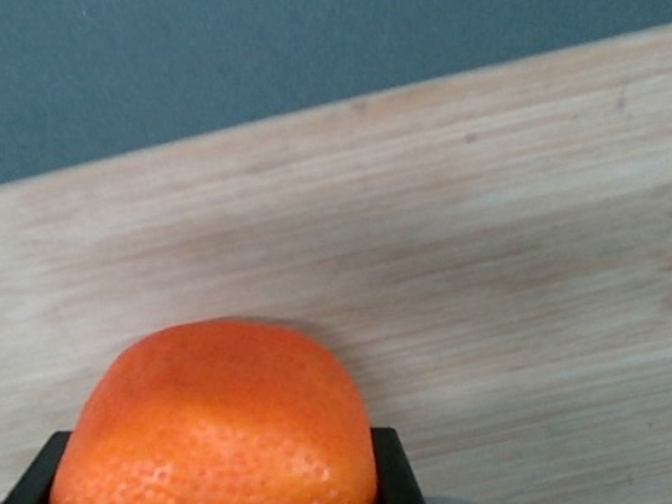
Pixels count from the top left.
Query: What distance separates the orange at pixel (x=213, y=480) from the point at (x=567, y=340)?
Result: Roughly 10.0 cm
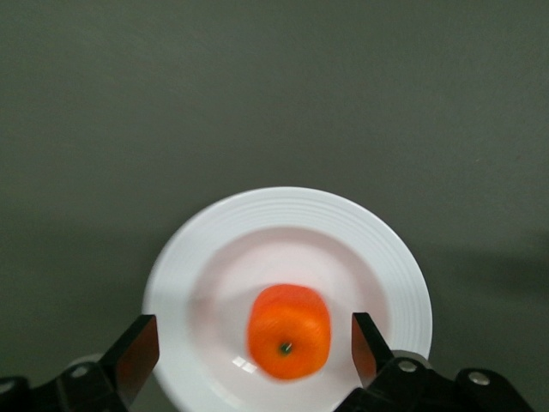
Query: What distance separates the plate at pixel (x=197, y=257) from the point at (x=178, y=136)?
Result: Roughly 10.4 cm
